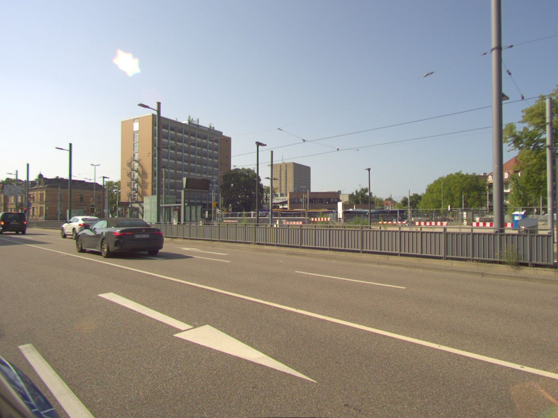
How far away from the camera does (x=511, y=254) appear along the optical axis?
866cm

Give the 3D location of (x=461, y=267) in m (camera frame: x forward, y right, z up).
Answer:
(9.44, 5.08, -1.58)

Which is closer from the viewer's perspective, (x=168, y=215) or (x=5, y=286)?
(x=5, y=286)

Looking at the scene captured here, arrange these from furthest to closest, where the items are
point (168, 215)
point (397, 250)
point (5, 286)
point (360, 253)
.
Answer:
point (168, 215), point (360, 253), point (397, 250), point (5, 286)

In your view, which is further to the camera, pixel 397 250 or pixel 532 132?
pixel 532 132

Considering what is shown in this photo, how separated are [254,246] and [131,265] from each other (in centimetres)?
628

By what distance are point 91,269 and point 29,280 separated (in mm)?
1535

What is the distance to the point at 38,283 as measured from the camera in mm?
7908

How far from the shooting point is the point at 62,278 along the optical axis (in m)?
8.50

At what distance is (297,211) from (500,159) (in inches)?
2402

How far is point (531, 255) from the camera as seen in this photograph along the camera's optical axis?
847cm

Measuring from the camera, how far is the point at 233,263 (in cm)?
1127

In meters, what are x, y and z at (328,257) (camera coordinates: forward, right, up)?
(12.23, 1.75, -1.69)

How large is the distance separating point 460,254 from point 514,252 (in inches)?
53.2

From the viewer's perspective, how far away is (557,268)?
8.07 meters

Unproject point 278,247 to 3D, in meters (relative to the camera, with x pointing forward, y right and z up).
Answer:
(14.83, 0.01, -1.61)

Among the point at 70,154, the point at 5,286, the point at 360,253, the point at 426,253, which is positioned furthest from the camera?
the point at 70,154

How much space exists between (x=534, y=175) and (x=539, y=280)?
51572mm

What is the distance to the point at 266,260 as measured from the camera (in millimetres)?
12290

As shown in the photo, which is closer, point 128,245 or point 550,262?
point 550,262

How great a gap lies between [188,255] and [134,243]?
2766 millimetres

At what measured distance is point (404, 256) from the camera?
1100 cm

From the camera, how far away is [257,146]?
16.2 metres
